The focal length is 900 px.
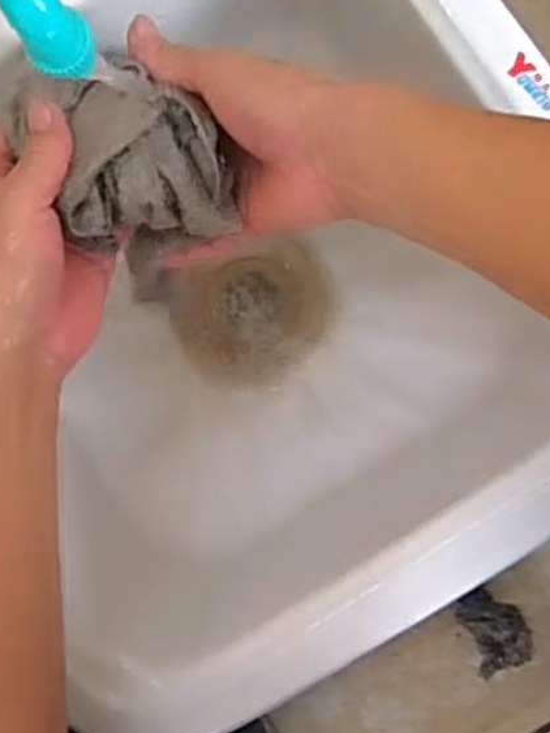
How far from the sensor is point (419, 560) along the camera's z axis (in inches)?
17.99

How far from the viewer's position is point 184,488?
611mm

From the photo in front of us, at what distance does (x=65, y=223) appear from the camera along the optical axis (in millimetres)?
419

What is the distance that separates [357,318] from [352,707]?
1.247 feet

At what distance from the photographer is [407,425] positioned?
62.0 cm

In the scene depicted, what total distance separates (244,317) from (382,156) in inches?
11.76

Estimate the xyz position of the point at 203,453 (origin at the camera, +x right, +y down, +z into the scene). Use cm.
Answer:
(-5.0, 6.0, 62.8)

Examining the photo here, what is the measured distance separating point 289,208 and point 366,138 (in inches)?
2.67

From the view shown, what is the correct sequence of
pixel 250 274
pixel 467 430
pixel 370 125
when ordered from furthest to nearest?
pixel 250 274 > pixel 467 430 > pixel 370 125

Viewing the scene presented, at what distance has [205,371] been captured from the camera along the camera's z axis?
658 millimetres

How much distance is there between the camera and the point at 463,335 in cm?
63.5

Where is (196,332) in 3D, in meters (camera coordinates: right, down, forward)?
(-0.059, -0.025, 0.661)

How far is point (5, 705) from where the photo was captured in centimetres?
35.5

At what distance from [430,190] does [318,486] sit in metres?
0.282

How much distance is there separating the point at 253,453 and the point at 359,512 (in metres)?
0.084

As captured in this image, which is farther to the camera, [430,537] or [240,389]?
[240,389]

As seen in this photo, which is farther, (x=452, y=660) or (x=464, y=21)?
(x=452, y=660)

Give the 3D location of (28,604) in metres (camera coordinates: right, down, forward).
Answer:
(-0.102, 0.097, 0.370)

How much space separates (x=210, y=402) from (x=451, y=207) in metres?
0.318

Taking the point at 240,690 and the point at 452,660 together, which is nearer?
the point at 240,690

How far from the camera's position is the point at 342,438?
2.056 ft

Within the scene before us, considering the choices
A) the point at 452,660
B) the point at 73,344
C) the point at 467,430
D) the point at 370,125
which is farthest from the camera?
the point at 452,660

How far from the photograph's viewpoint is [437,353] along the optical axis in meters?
0.636
